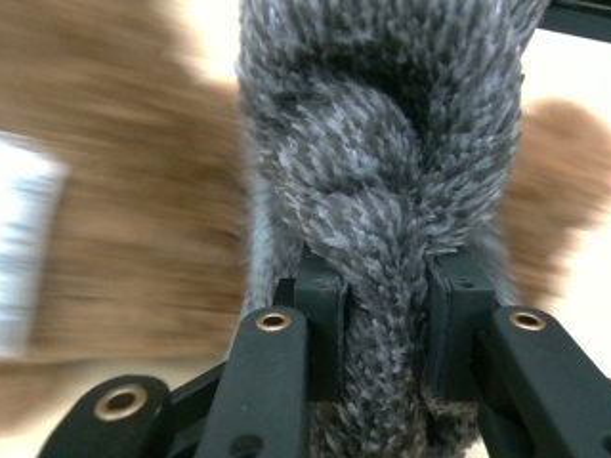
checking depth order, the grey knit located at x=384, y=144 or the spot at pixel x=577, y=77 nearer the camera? the grey knit located at x=384, y=144
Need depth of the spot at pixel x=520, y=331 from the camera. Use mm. 65mm
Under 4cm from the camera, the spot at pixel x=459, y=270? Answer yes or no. no
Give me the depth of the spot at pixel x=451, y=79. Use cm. 7cm
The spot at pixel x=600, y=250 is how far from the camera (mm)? 229mm
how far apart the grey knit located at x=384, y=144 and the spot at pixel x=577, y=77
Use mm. 362mm
